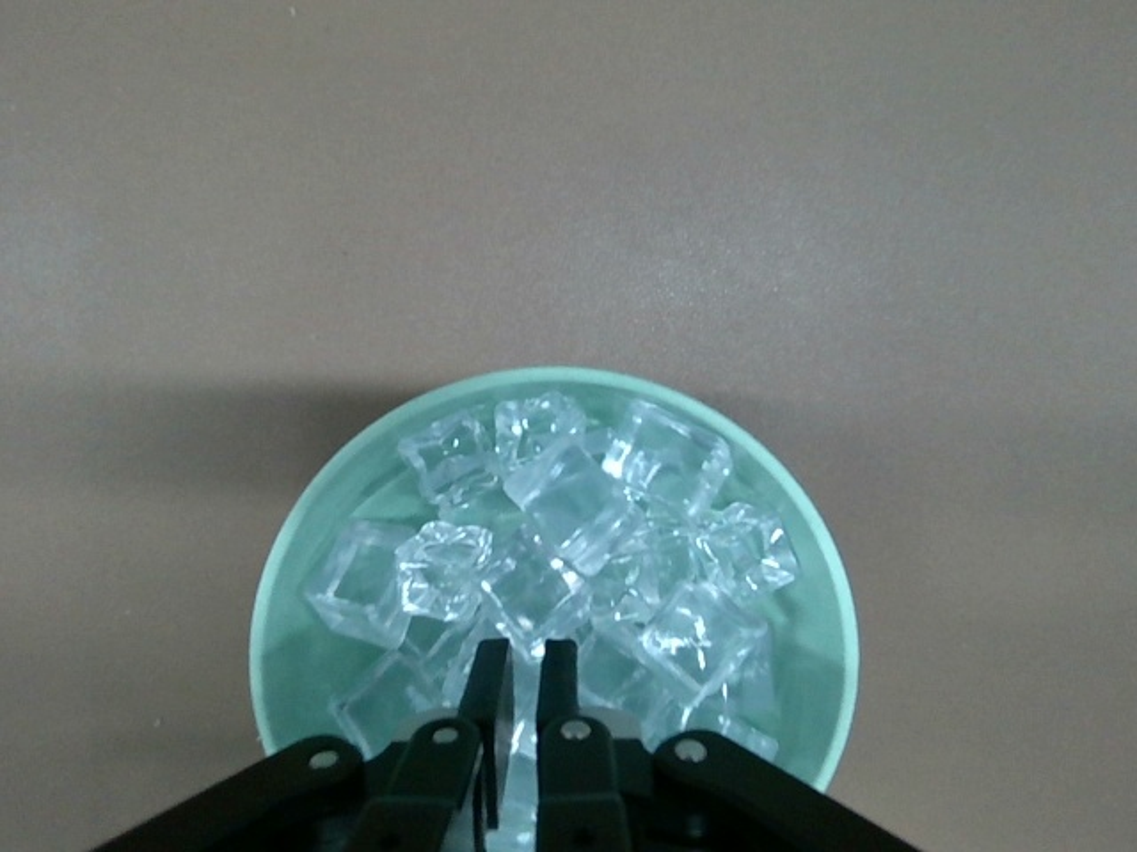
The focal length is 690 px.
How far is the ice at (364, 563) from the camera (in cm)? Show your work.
Real size ≈ 2.9 cm
Edges: (352, 636), (372, 522)
Size in the image = √((372 − 352)² + (636 − 522)²) = 116 px
Distance = focal length × real size / size in the image = 690 × 2.9 / 116 = 17.2 cm
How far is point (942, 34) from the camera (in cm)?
19.1
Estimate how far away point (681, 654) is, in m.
0.170
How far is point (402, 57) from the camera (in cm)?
19.1
